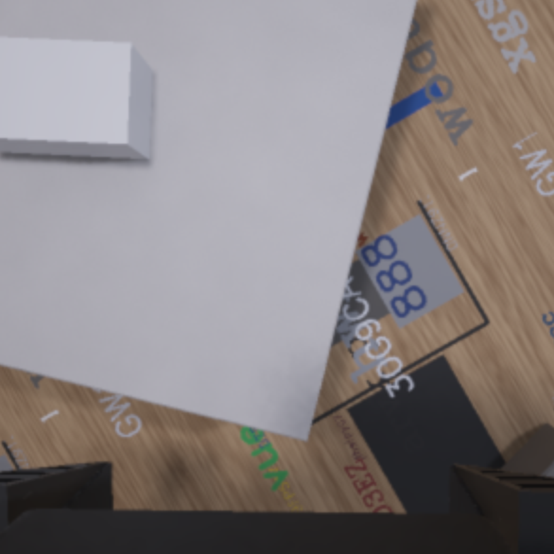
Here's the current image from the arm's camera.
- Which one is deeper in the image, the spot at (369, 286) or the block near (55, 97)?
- The spot at (369, 286), by depth.
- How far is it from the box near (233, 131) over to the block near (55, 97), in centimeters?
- About 5.5 centimeters apart.
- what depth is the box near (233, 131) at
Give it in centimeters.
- Roughly 19.0 centimeters from the viewpoint.
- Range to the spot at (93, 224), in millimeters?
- The camera is 193 millimeters from the spot at (93, 224).
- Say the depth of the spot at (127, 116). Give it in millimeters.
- I'd say 169 millimeters.
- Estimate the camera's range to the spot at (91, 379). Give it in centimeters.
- Its depth is about 19.4 centimeters.
